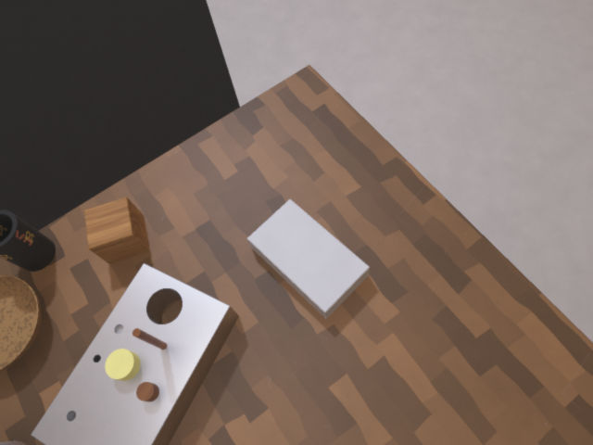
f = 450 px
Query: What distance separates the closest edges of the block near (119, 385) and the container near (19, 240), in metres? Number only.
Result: 0.105
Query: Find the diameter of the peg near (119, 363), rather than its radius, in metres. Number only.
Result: 0.022
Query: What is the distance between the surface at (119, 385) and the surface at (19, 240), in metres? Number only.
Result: 0.159
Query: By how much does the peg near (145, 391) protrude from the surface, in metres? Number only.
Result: 0.011
